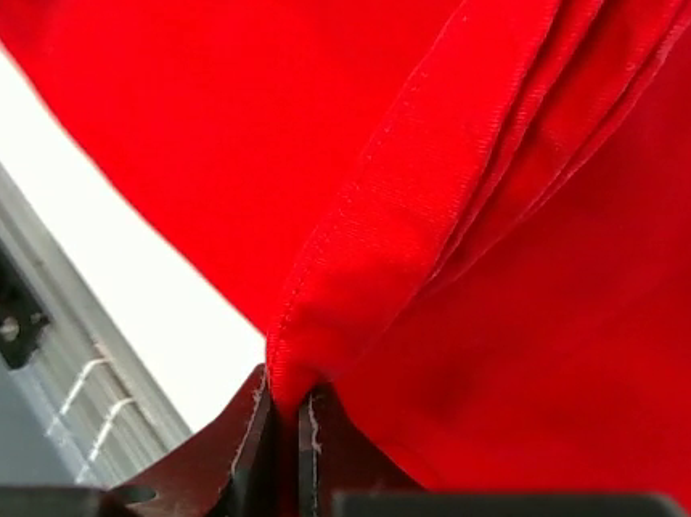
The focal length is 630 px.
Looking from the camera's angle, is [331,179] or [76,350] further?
[76,350]

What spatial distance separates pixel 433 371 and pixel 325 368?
0.507ft

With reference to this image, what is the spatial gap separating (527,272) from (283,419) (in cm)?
18.1

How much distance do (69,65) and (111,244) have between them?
5.11 inches

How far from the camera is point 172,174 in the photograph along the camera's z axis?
40.4 cm

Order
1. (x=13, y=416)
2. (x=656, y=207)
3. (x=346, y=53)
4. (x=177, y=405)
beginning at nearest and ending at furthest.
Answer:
(x=656, y=207)
(x=346, y=53)
(x=177, y=405)
(x=13, y=416)

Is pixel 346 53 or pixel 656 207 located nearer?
pixel 656 207

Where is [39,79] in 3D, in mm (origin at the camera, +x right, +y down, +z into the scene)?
(-226, -132, 464)

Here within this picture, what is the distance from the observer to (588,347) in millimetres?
258

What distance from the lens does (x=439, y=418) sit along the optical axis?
0.920ft

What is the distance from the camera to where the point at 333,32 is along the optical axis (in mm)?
333

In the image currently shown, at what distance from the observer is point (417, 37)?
1.026 ft

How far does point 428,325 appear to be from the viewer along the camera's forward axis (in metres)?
0.275

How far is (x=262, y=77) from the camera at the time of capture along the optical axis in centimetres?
36.0

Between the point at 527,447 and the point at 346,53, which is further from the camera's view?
the point at 346,53

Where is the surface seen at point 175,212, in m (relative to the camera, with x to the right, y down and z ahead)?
(-0.109, -0.029, 0.402)

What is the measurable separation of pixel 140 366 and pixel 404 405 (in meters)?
0.243

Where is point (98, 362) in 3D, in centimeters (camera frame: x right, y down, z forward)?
(-19.2, 8.0, 47.5)

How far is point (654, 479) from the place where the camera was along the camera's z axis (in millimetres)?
250

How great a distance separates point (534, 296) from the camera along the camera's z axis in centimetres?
26.4

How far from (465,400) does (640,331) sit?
7.7 cm

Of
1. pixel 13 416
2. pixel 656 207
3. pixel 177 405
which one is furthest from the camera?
pixel 13 416

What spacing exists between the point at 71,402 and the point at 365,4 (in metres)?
0.374
